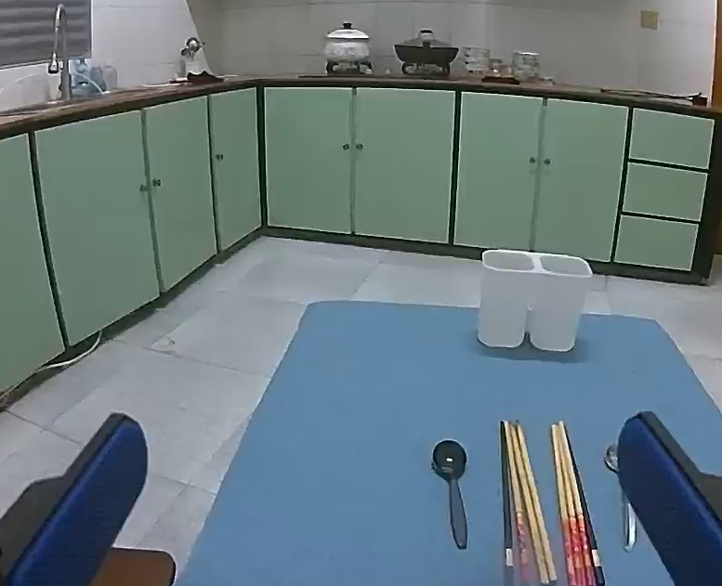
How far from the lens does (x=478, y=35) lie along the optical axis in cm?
263.3

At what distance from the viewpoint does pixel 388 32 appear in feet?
9.073

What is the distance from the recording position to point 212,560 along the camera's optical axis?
44.9 cm

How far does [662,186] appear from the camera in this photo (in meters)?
2.136

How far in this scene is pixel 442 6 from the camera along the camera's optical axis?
2625 mm

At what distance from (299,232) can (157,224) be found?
2.996 ft

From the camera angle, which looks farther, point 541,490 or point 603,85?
point 603,85

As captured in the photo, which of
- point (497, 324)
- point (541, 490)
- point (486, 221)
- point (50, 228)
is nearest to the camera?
point (541, 490)

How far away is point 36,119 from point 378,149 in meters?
1.507

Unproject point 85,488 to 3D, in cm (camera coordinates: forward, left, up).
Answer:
(9.1, 5.0, -3.6)

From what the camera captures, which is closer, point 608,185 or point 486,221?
point 608,185

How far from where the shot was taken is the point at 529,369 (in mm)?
737

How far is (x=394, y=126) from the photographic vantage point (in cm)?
242.5

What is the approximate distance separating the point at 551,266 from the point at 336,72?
213.3 centimetres

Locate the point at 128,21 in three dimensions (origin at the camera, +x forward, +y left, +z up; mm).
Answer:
(2300, 1102, 1251)

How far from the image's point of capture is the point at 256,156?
8.646 feet

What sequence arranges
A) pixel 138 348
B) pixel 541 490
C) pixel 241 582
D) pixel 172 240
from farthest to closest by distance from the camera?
pixel 172 240 > pixel 138 348 > pixel 541 490 > pixel 241 582

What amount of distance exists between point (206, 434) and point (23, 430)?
529 mm

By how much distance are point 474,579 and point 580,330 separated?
0.508 meters

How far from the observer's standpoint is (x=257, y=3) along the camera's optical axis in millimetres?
2915

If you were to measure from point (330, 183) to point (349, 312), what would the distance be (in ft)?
5.969

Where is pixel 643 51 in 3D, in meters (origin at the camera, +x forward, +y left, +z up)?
(2.388, -1.390, 1.181)
